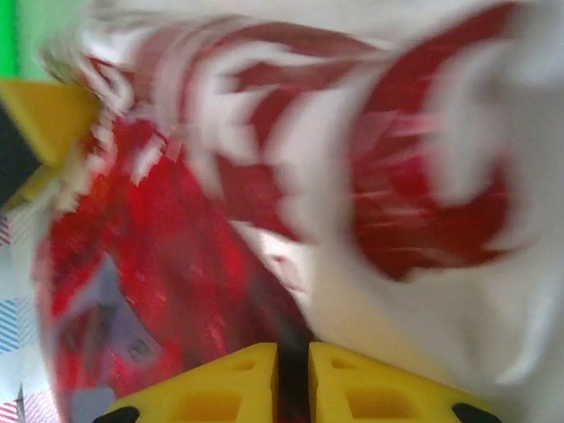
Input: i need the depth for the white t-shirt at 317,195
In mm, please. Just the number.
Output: 74
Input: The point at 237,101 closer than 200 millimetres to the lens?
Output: yes
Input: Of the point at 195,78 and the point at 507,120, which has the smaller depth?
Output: point at 507,120
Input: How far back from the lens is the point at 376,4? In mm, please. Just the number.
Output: 92
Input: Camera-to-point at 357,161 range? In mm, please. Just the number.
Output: 70
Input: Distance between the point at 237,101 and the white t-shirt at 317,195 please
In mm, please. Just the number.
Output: 29
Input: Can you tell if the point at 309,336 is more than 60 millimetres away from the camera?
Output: yes
